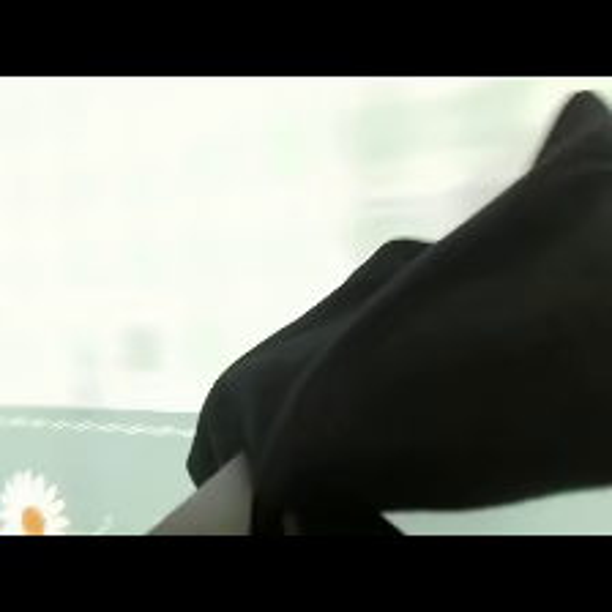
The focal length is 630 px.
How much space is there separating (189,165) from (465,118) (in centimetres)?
23.7

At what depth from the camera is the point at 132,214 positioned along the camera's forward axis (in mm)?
591

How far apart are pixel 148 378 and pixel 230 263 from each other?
0.483ft

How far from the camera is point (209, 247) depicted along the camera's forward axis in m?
0.56

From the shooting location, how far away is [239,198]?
53.5cm

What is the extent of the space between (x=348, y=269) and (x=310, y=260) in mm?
34

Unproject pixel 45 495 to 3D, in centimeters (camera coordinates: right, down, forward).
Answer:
(-24.9, 17.6, 70.8)

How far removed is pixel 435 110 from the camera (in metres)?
0.45

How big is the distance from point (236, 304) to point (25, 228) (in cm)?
26.5

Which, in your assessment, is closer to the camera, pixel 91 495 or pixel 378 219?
pixel 378 219

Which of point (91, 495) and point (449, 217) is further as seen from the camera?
point (91, 495)

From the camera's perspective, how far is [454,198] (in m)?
0.45

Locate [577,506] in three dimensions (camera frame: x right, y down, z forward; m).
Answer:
(0.215, 0.115, 0.432)

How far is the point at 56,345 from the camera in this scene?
0.67 m

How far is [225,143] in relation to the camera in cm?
53.4

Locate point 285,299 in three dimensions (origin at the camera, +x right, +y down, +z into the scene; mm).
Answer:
(17, -34, 527)

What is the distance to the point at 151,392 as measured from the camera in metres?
0.61

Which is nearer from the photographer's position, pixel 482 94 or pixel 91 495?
pixel 482 94

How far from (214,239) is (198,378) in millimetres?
129

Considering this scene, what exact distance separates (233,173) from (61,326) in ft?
0.84

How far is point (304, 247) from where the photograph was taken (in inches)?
20.18
